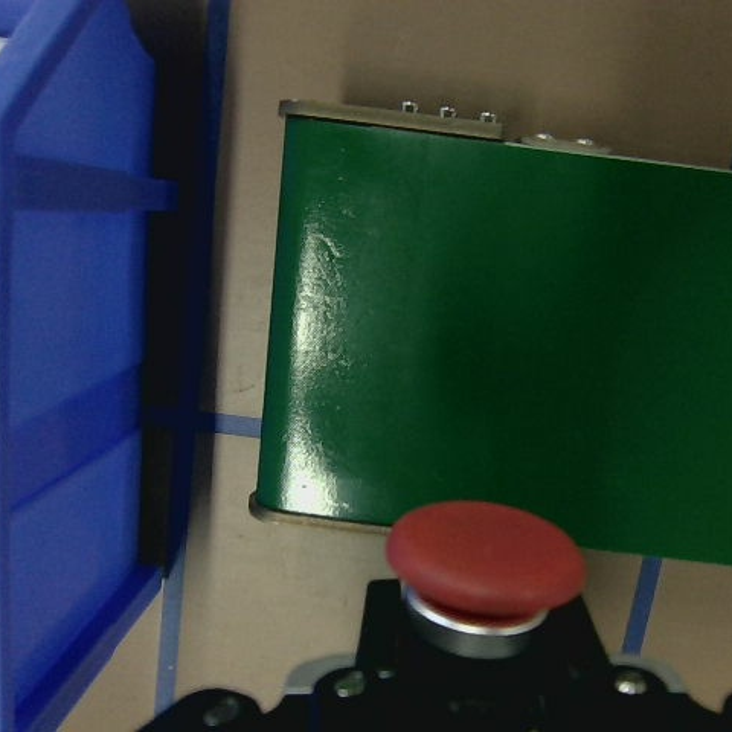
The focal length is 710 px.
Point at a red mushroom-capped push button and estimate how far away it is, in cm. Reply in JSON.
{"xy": [481, 560], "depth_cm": 12.5}
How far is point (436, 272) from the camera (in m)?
0.26
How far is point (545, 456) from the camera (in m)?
0.27
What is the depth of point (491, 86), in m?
0.31
